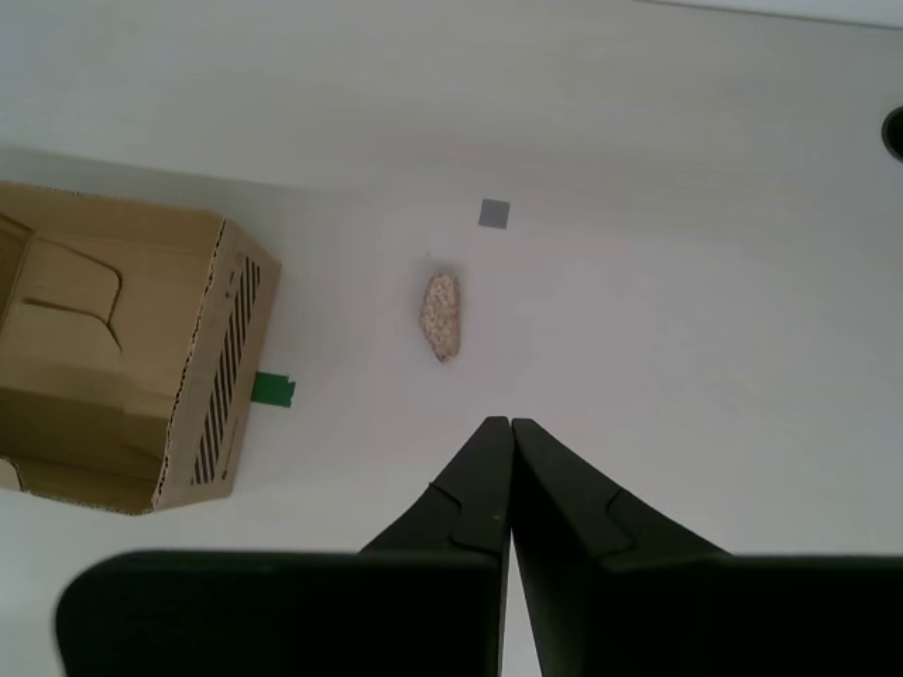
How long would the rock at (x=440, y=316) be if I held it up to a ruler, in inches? 2.9 inches.
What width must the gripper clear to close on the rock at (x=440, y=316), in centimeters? 3.4 centimeters.
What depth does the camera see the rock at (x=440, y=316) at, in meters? 0.447 meters.
